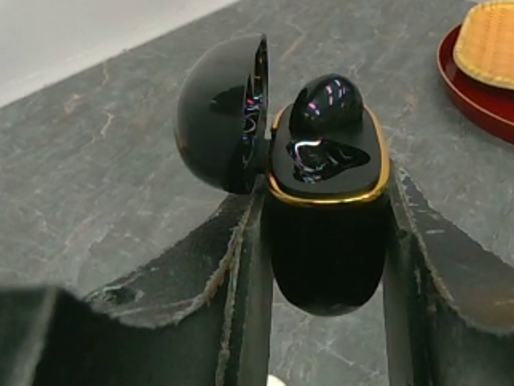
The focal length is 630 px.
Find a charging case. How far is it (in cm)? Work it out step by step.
Position in the image: (326, 225)
Endpoints: (212, 48), (381, 273)
Apparent size = sqrt((381 - 212)^2 + (273 - 48)^2) = 281 px
True size ≈ 5.3 cm
Depth = focal length * true size / apparent size = 630 * 5.3 / 281 = 11.9 cm
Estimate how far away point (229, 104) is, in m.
0.106
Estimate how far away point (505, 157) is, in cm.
57.5
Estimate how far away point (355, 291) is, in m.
0.119
